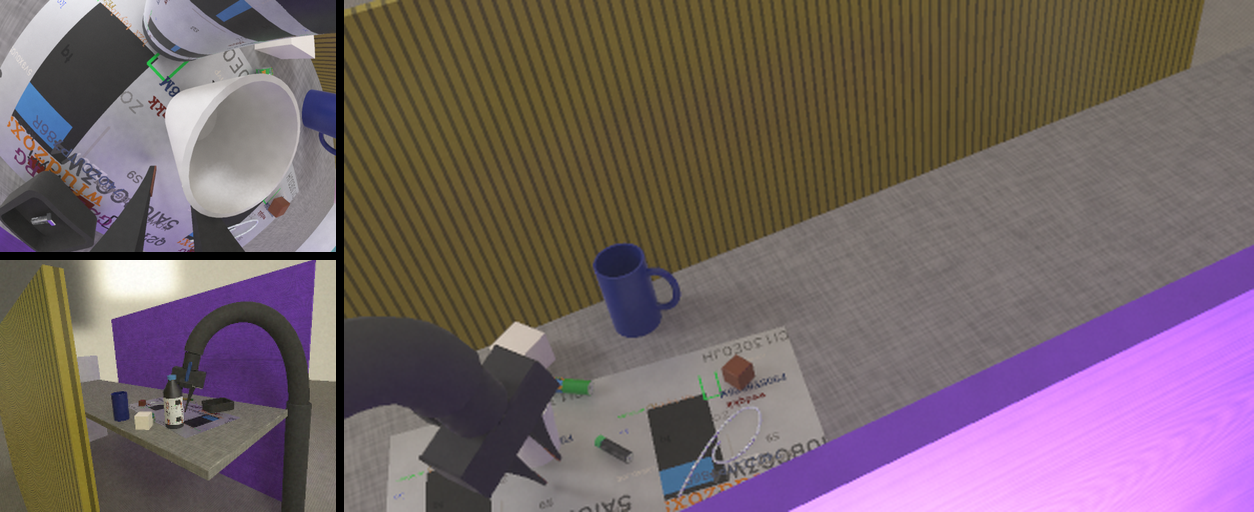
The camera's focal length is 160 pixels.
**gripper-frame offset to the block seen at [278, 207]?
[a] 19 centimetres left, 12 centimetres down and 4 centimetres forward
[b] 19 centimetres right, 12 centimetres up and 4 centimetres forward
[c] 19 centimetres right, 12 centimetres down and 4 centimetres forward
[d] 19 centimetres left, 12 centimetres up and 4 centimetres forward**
[c] 19 centimetres right, 12 centimetres down and 4 centimetres forward

